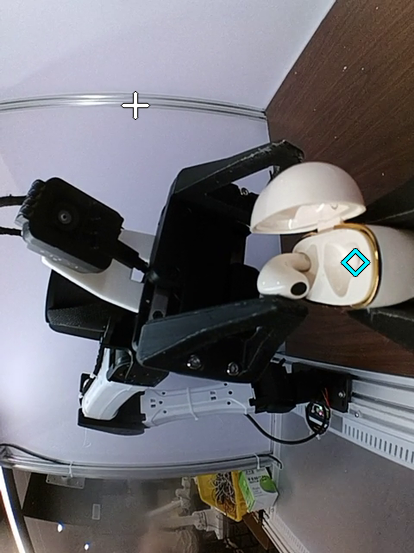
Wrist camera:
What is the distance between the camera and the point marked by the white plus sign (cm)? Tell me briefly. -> I'd estimate 76.6 cm.
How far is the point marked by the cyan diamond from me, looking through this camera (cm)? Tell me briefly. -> Somewhere near 6.6 cm.
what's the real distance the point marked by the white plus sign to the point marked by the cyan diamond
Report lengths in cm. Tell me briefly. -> ~89.2 cm
